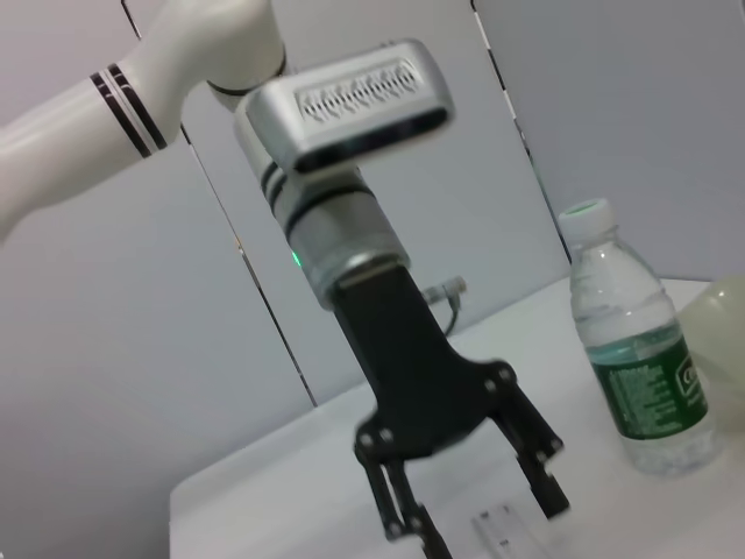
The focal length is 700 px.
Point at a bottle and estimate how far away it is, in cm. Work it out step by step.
Pixel: (634, 348)
Opposite edges: (582, 204), (682, 472)
Size in the image = √((682 − 582)² + (472 − 204)²) = 286 px
Real size ≈ 18.0 cm
Depth = focal length × real size ÷ size in the image = 700 × 18.0 ÷ 286 = 44.1 cm
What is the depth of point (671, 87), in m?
0.68
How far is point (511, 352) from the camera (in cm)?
78.6
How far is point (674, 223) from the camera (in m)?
0.75
